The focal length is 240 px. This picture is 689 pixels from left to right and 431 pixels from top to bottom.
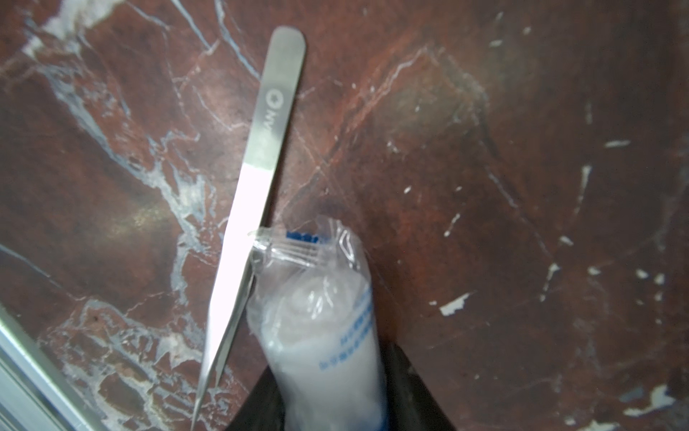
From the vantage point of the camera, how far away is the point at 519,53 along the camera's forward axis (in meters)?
0.064

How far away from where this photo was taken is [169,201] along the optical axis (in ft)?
0.278

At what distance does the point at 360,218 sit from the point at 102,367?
0.137 meters

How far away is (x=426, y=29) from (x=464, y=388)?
11.9cm

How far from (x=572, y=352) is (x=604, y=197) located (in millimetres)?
55

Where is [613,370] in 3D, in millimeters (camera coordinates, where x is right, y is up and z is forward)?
(103, -53, 89)

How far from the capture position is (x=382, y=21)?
64mm

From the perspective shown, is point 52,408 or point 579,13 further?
point 52,408

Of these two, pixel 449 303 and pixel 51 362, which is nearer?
pixel 449 303

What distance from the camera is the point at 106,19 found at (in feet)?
0.229

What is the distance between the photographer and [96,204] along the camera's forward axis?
0.088 m

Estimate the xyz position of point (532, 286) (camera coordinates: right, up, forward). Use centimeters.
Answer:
(6.7, -2.2, 8.3)

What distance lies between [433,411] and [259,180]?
7.7 centimetres

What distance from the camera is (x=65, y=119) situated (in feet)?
0.260

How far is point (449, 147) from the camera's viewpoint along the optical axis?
7.2cm

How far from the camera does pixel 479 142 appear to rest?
71mm
